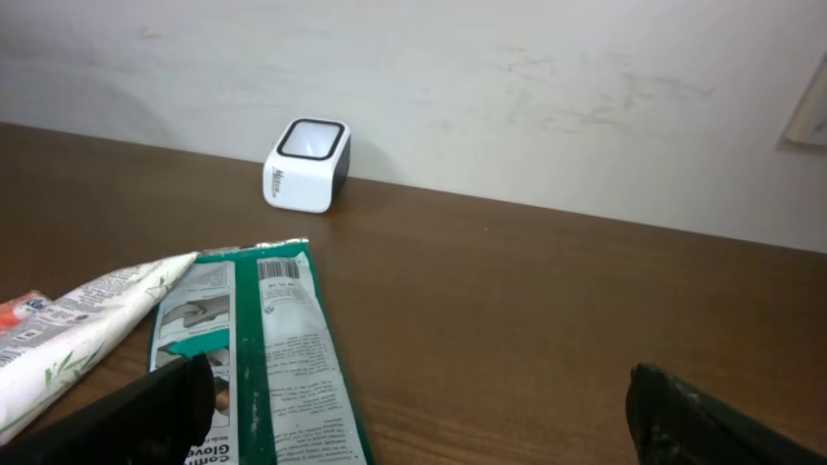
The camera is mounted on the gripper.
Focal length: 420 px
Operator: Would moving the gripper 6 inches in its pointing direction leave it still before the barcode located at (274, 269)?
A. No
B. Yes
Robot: B
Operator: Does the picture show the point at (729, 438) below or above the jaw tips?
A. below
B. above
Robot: A
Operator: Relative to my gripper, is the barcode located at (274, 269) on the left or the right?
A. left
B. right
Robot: A
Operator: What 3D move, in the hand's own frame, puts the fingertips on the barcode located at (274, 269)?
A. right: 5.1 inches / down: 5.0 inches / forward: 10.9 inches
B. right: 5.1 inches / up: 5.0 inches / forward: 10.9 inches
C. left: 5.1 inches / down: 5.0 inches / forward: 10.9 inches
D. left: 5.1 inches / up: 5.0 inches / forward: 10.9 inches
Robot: C
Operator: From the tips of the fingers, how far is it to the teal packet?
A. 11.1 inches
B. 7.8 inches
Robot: A
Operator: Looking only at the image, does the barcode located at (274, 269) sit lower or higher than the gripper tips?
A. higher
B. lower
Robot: A
